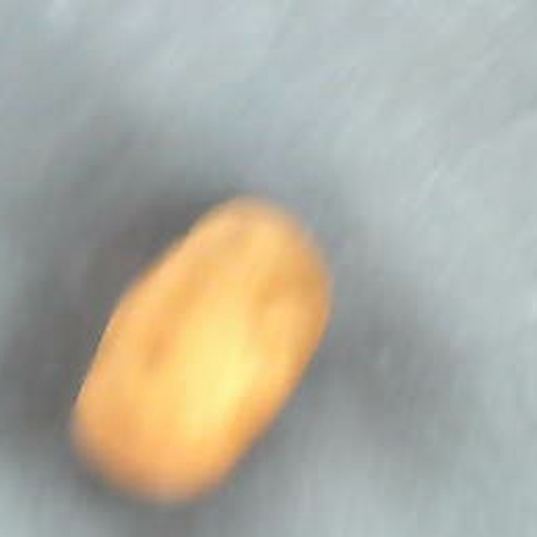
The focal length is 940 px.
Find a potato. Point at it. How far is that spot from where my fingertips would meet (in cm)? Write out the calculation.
Where the fingertips would meet: at (267, 521), depth ≈ 13.3 cm
Potato: at (207, 348), depth ≈ 27.6 cm
Forward = object depth − fingertip depth = 27.6 − 13.3 = 14.3 cm
Right of the fingertips ≈ -1.8 cm
Down from the fingertips ≈ -2.2 cm
Straight-line distance = √(forward² + right² + down²) = √(14.3² + (-1.8)² + (-2.2)²) = 14.6 cm
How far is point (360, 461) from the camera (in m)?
0.314
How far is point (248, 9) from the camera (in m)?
0.376
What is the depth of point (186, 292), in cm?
28.1
